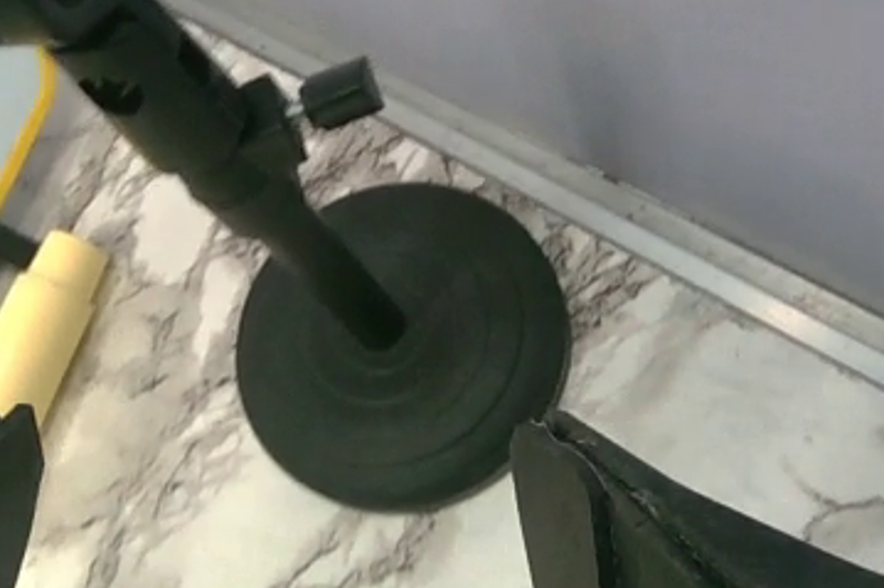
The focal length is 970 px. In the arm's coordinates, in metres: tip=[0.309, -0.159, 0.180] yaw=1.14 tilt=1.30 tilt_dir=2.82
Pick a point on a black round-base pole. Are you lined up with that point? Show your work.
Black round-base pole: at (402, 343)
Going straight down, the gripper lands at: (505, 577)
Gap right in the image ≈ -0.023 m
Gap up in the image ≈ 0.073 m
Image right, in the arm's axes = (cos(yaw), sin(yaw)) = (cos(1.14), sin(1.14)) = (0.418, 0.909)
Image up, in the arm's axes = (-sin(yaw), cos(yaw)) = (-0.909, 0.418)
Move = gap right × image right + gap up × image up = -0.023 × (0.418, 0.909) + 0.073 × (-0.909, 0.418) = (-0.076, 0.010) m
New position = tip + move = (0.309, -0.159) + (-0.076, 0.010) = (0.233, -0.149) m
Distance to move = √((-0.076)² + 0.010²) = 0.077 m
Lined up (within 0.02 m)? 0.077 ≥ 0.02, so no
